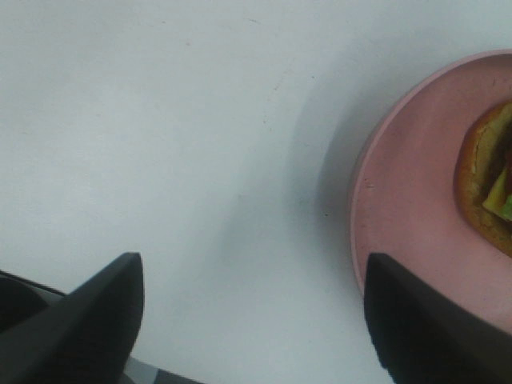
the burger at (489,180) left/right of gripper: Right.
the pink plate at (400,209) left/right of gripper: Right.
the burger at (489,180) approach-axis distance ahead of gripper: 4.2 inches.
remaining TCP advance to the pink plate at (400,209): 5.1 inches.
